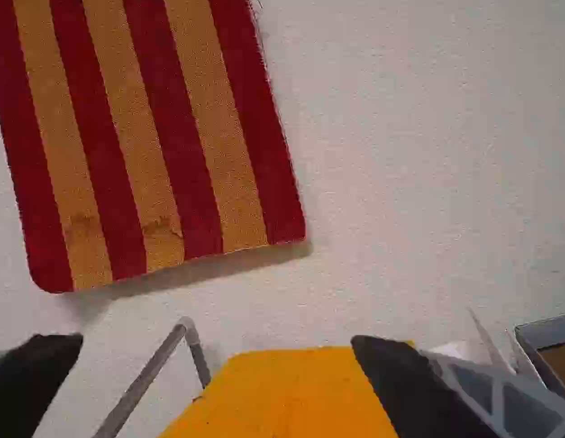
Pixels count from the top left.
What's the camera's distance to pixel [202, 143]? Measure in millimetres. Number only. 498
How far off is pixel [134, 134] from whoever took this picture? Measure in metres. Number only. 0.501
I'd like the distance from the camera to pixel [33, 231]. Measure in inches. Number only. 19.3
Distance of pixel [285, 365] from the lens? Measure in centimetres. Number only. 36.6
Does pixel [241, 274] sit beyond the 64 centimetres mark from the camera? no
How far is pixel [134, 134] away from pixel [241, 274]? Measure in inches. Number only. 8.3
